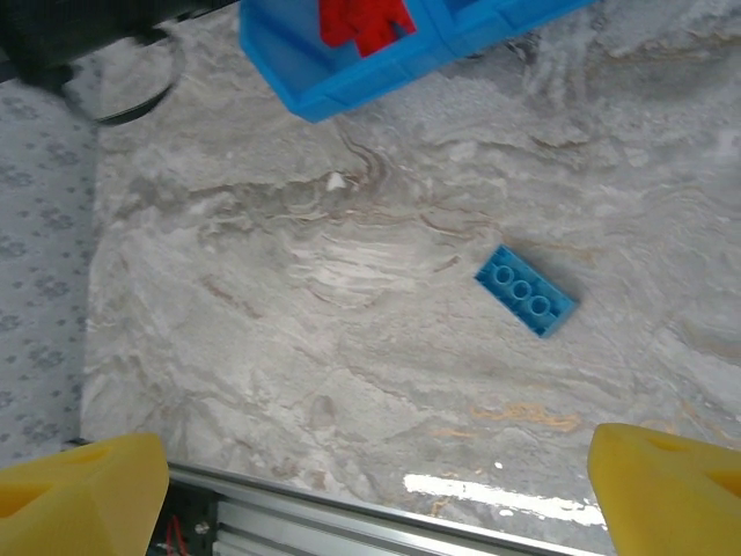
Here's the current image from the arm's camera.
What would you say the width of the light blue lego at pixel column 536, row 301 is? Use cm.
Probably around 3.0 cm.
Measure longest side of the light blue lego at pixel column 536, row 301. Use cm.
Around 6.4 cm, longest side.
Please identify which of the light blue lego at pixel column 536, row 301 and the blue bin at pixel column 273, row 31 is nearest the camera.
The light blue lego, I think.
